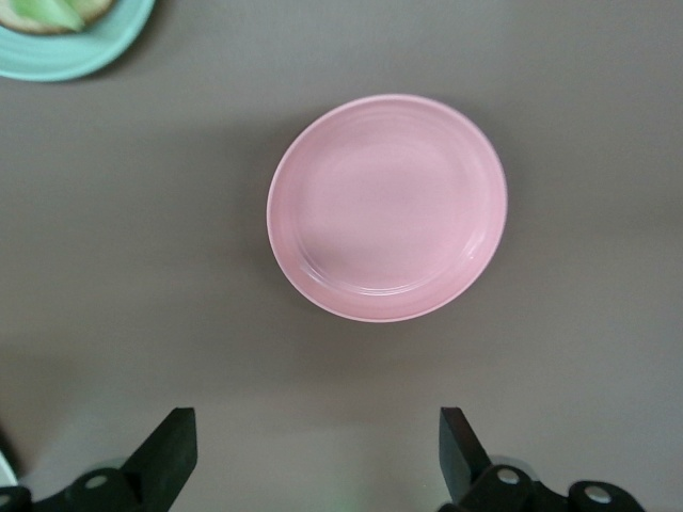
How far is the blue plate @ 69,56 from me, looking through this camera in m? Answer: About 0.288 metres.
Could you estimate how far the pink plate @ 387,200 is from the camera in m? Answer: About 0.358 metres.
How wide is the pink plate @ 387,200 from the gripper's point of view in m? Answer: About 0.197 metres.
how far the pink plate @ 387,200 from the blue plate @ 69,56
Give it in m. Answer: About 0.258 metres.
